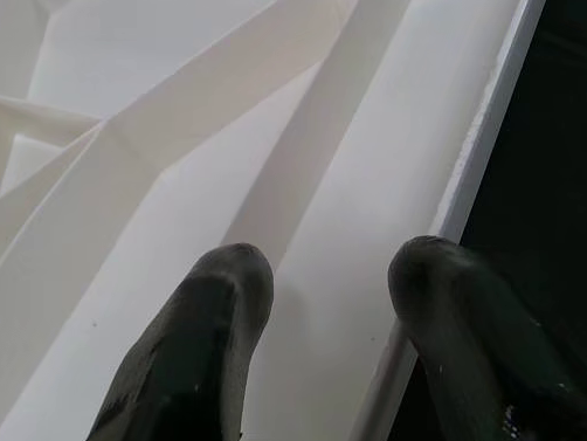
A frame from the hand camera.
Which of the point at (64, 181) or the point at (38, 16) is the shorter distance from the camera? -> The closer one is the point at (64, 181).
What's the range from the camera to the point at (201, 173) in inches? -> That's 6.6 inches.
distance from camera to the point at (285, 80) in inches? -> The camera is 6.9 inches from the point at (285, 80).
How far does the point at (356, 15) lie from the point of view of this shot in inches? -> I'd estimate 6.5 inches.
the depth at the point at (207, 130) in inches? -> 6.9 inches from the camera.
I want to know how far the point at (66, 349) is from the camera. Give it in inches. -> That's 6.3 inches.
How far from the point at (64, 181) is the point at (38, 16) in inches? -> ~5.8 inches
